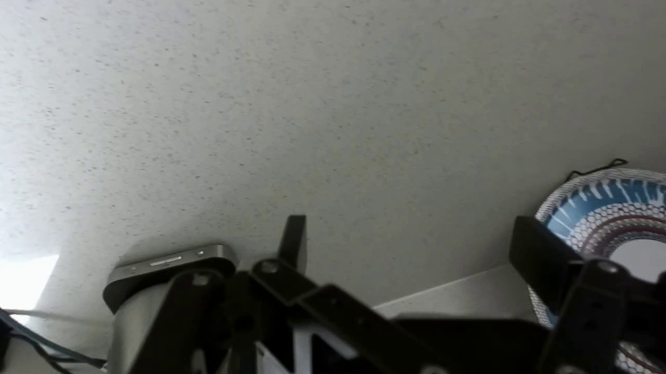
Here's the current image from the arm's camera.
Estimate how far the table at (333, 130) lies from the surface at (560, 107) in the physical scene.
0.360m.
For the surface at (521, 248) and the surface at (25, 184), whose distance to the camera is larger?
The surface at (25, 184).
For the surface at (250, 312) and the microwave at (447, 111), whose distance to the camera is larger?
This photo doesn't show any microwave.
